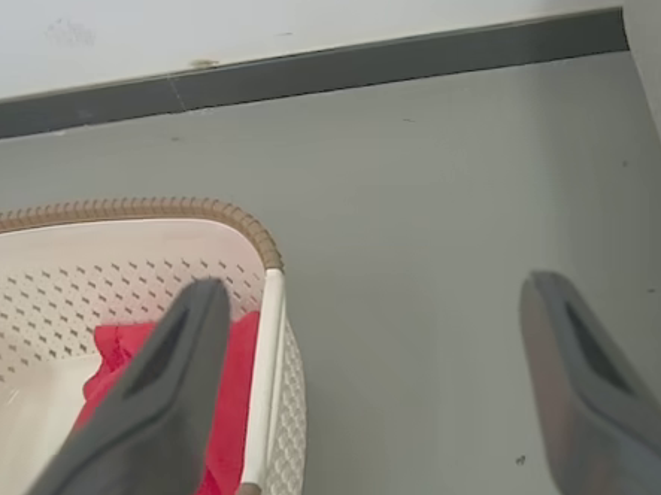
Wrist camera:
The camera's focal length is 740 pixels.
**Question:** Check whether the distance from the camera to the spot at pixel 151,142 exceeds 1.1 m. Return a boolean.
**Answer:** False

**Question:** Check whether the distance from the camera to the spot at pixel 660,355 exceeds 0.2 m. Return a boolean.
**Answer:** True

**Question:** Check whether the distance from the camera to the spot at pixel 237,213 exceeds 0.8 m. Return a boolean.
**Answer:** False

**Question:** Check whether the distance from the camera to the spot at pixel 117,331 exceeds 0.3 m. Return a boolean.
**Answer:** True

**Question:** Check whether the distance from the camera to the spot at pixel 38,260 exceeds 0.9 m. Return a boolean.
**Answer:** False

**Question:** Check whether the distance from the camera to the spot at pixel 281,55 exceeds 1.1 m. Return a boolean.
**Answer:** False

